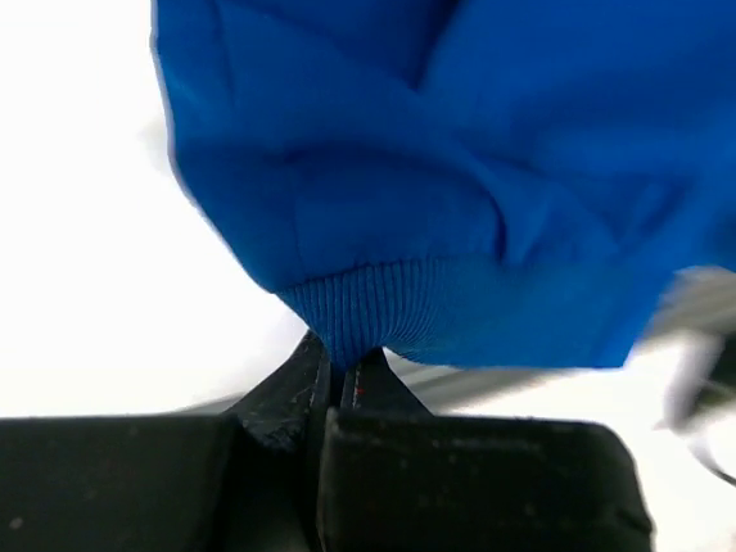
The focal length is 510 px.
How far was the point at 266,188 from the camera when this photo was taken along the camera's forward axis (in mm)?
165

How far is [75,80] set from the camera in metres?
0.14

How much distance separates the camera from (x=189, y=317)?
193mm

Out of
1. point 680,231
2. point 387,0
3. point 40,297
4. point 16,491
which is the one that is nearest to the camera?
point 16,491

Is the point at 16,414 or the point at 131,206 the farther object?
the point at 16,414

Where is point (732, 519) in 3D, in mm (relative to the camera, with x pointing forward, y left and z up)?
(579, -423, -282)

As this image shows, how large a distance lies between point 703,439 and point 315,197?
434 millimetres

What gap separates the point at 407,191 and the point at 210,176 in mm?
65

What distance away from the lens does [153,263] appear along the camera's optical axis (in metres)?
0.18

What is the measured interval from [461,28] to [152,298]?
140mm

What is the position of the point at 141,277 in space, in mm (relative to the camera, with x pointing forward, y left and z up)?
(178, 80, -1)

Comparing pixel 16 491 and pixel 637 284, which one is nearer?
pixel 16 491

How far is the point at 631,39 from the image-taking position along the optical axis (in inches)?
6.85

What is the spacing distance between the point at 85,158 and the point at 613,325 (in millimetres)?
233

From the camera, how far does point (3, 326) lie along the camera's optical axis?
0.560 ft

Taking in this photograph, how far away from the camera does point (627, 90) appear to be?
18.7 centimetres

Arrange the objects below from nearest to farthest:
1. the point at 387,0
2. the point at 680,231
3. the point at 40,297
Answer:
the point at 387,0, the point at 40,297, the point at 680,231

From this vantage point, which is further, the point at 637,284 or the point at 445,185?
the point at 637,284

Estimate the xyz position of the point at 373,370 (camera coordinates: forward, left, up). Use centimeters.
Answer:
(10.3, -0.1, -1.9)

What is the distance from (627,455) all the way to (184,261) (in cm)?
16.9

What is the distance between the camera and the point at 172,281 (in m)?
0.18

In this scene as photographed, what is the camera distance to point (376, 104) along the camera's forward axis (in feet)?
0.52

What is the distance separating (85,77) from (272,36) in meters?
0.05
